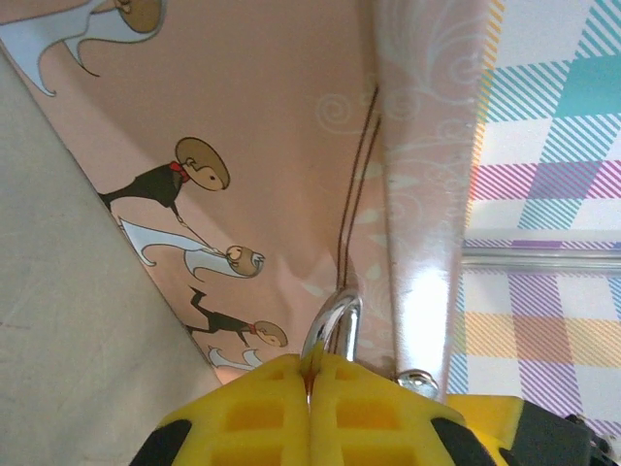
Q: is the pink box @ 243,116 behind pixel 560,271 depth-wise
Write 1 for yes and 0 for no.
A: 0
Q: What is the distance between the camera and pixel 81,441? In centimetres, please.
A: Around 9.0 centimetres
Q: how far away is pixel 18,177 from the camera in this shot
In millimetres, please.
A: Around 75 millimetres
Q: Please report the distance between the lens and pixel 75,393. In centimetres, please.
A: Around 8.8 centimetres
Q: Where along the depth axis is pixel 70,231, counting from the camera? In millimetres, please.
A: Around 86 millimetres
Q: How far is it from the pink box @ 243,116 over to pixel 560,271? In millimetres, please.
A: Around 867 millimetres
